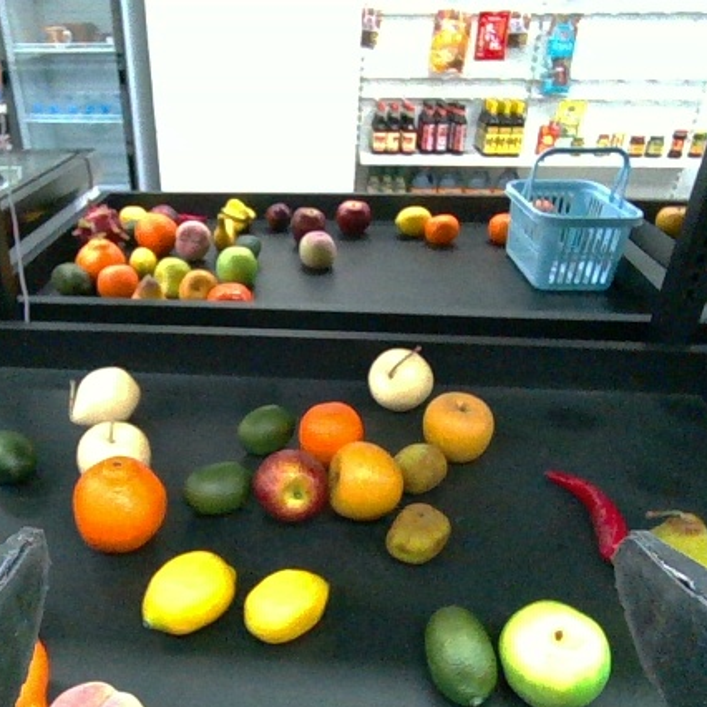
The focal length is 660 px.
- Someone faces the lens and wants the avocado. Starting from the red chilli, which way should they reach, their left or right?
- right
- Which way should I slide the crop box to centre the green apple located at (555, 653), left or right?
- right
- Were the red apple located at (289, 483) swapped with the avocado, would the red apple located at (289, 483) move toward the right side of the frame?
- yes
